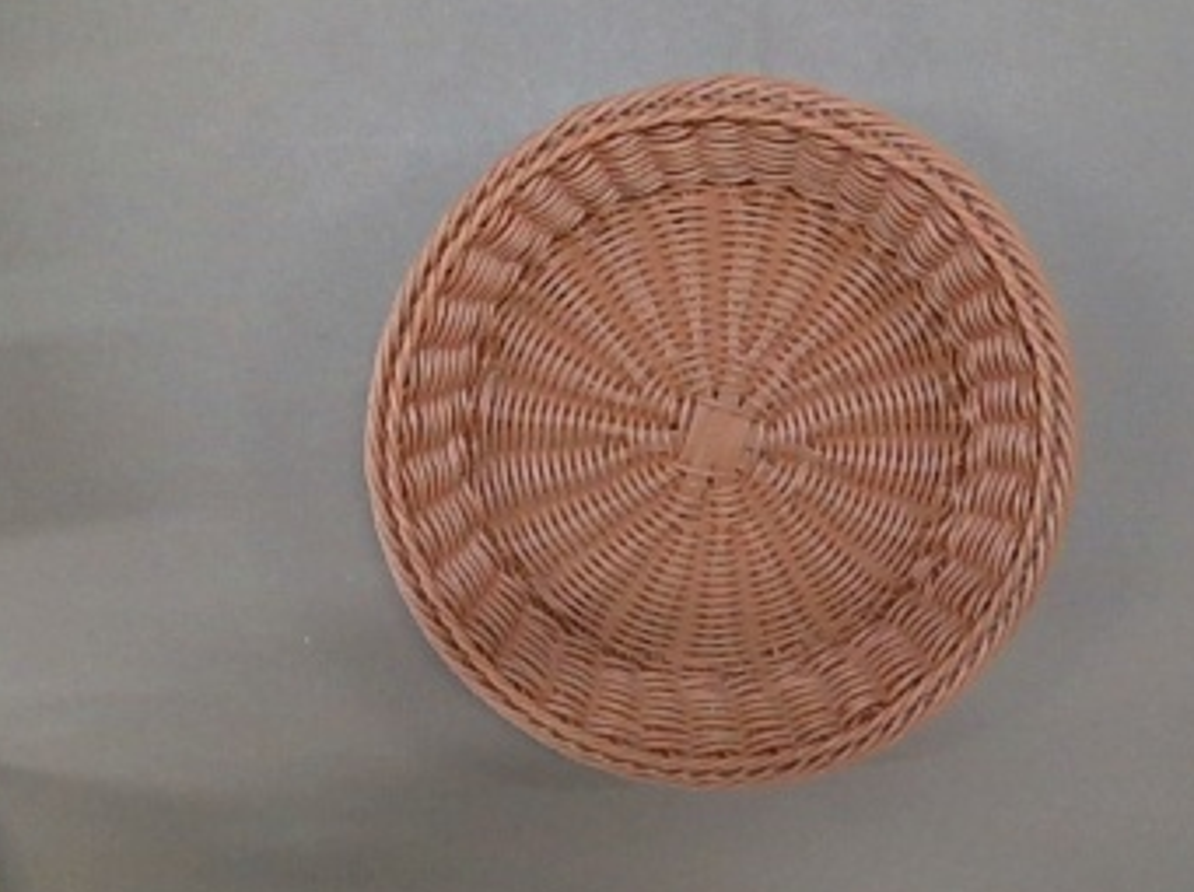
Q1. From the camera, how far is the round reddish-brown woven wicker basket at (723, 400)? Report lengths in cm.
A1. around 59.8 centimeters

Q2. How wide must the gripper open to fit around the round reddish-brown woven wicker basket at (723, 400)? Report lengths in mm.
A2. around 290 millimeters

